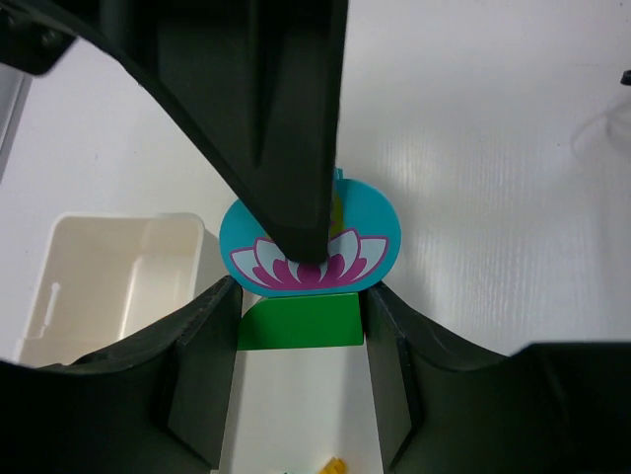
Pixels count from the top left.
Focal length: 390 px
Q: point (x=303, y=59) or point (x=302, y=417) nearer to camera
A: Pretty sure it's point (x=303, y=59).
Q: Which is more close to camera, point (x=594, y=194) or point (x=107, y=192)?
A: Pretty sure it's point (x=594, y=194).
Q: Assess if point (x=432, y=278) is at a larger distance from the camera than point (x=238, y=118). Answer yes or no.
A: yes
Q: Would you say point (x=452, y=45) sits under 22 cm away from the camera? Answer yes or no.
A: no
